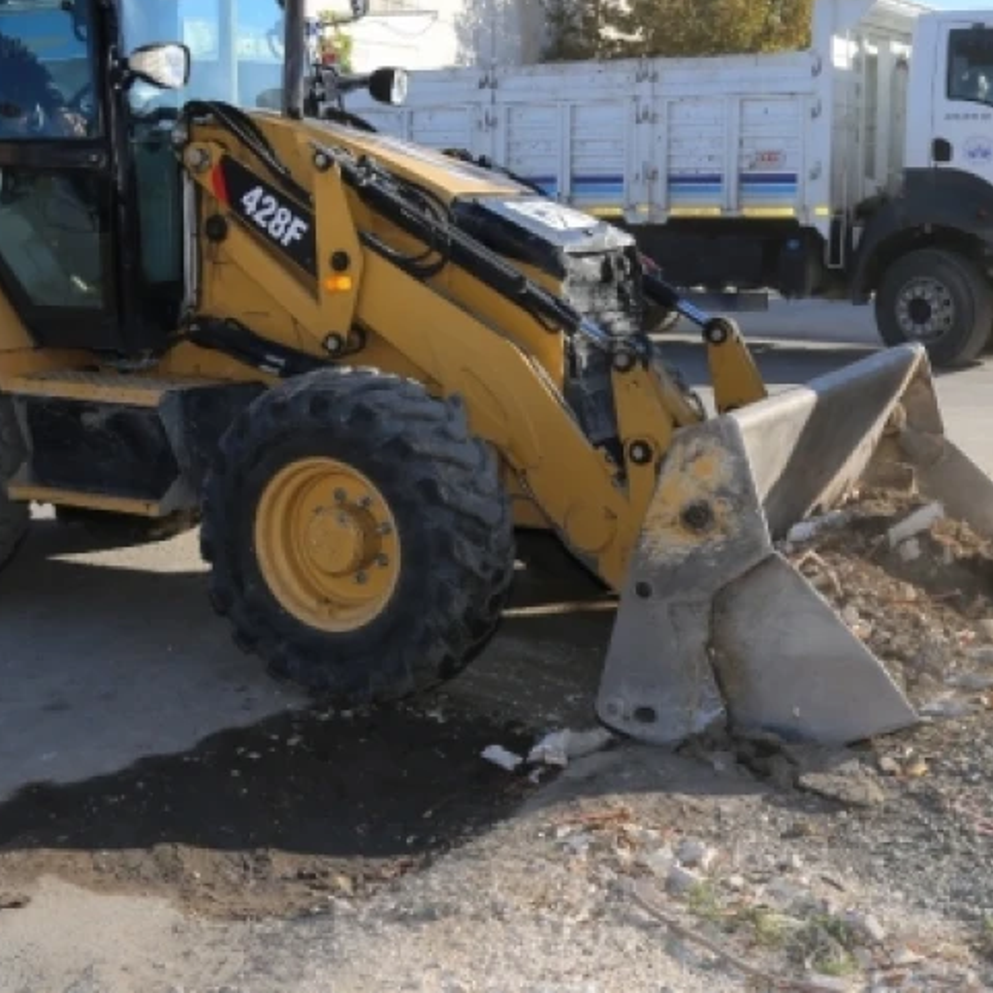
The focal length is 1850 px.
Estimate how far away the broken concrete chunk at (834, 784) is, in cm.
472.3
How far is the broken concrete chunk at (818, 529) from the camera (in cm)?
621.9
